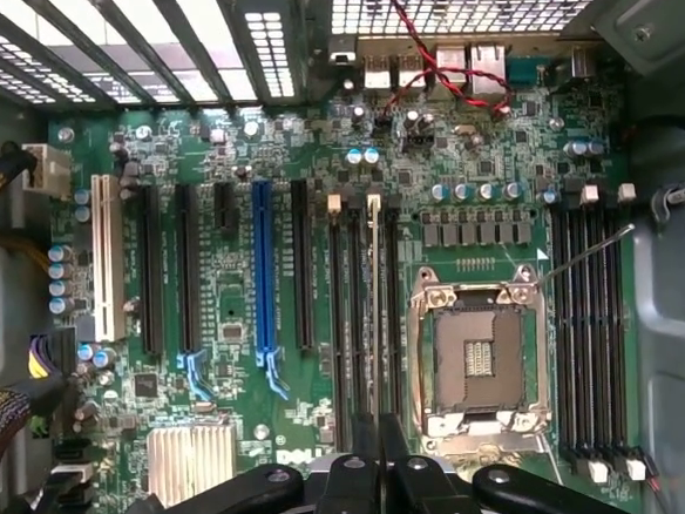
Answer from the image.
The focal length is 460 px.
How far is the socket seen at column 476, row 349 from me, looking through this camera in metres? Approximately 0.256 meters.
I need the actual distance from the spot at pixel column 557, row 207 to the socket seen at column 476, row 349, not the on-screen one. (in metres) Approximately 0.090 meters.
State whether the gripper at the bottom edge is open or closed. Closed or nearly closed
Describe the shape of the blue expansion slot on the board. It is a long, narrow, straight strip.
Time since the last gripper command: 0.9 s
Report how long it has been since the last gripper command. It has been 0.9 s since the last gripper command.
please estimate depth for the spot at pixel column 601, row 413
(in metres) Approximately 0.255 meters.
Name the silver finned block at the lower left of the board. A heatsink
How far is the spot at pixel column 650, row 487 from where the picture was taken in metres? Approximately 0.252 meters.
